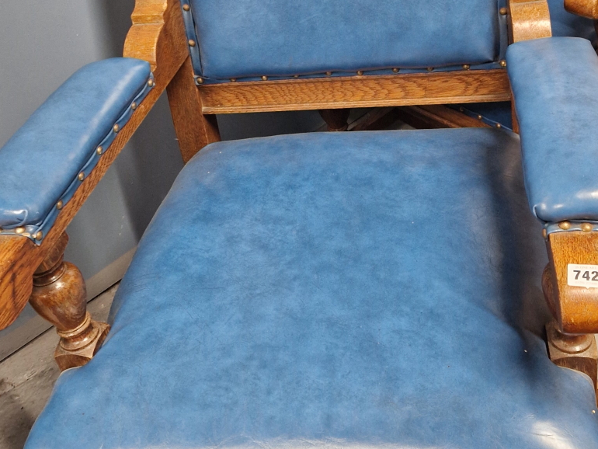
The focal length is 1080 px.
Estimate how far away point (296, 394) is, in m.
1.09
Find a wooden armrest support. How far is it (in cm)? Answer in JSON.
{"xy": [19, 255], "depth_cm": 105.2}
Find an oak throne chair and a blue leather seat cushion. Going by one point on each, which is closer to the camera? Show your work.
Oak throne chair: at (322, 236), depth ≈ 125.6 cm
Blue leather seat cushion: at (332, 341), depth ≈ 112.9 cm
Compare the depths: 112.9 < 125.6
Closer to the camera: blue leather seat cushion
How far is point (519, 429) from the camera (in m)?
1.04
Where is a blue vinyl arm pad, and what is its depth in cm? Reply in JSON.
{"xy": [54, 150], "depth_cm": 112.0}
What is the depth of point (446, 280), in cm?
118.1
